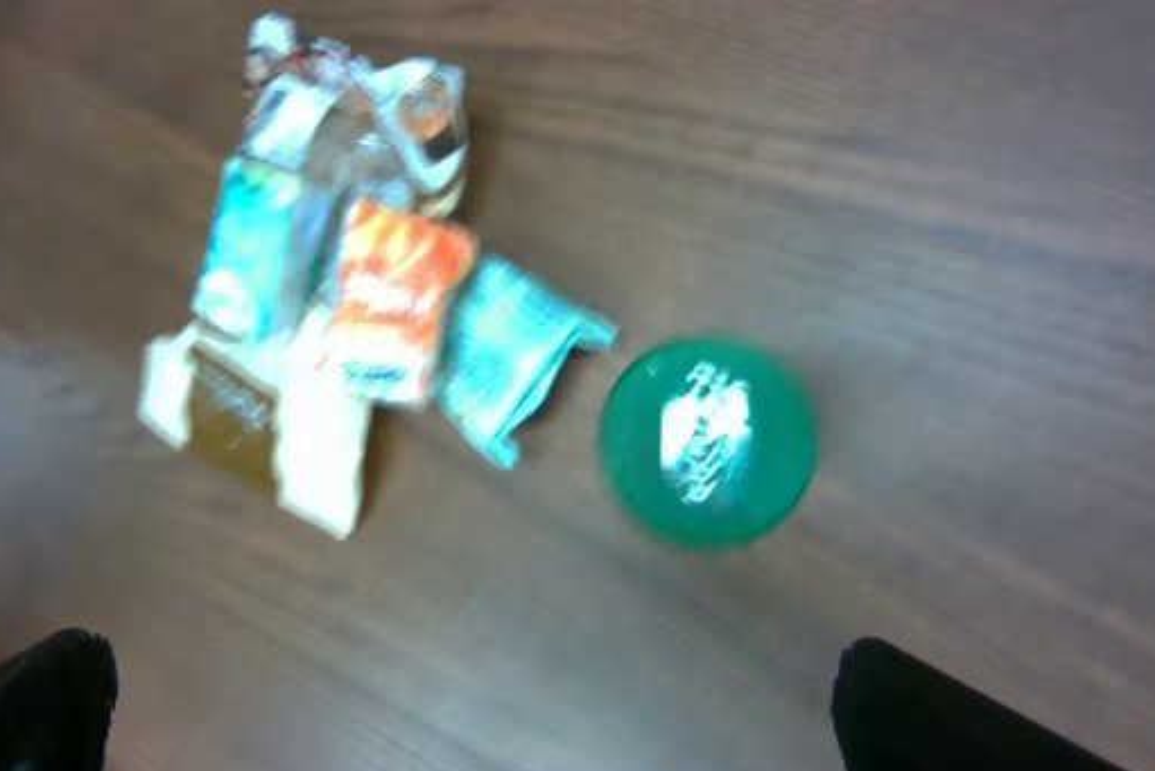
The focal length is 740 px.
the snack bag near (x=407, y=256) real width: 4.3 cm
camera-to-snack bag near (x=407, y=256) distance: 28.6 cm
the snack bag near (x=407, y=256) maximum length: 7.4 cm
